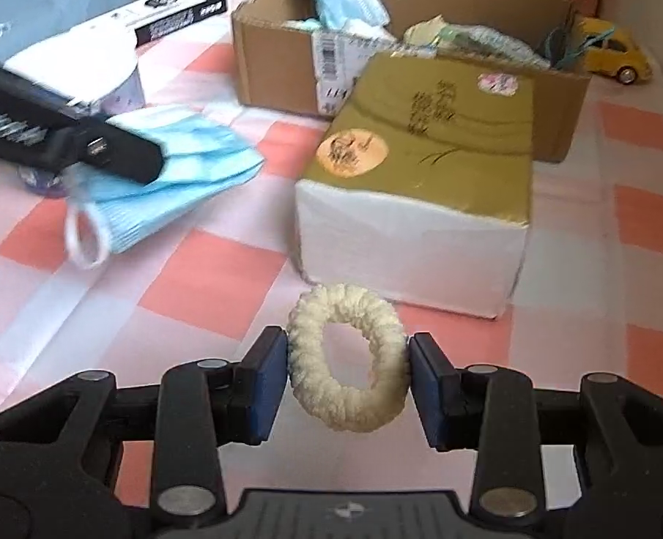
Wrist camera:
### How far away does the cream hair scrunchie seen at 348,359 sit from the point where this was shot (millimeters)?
225 mm

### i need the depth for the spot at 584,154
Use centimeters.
32.5 cm

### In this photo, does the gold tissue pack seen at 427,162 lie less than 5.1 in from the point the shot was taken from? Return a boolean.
False

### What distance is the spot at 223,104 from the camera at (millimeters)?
370 mm

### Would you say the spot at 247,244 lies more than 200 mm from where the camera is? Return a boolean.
True

